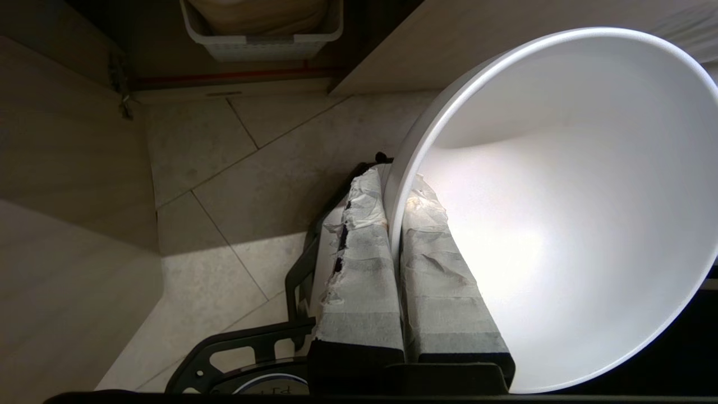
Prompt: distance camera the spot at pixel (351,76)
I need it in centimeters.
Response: 67.4 centimeters.

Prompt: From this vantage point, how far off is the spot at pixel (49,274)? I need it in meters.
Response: It's about 0.388 meters away.

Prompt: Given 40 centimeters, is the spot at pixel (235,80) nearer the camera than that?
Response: No

